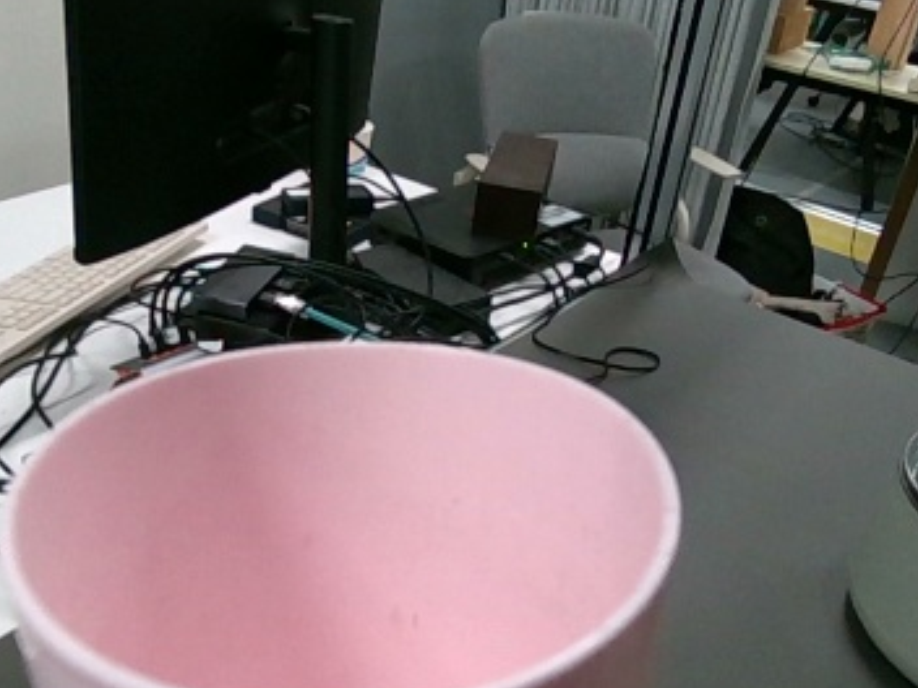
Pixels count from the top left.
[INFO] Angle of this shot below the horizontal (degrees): 28°
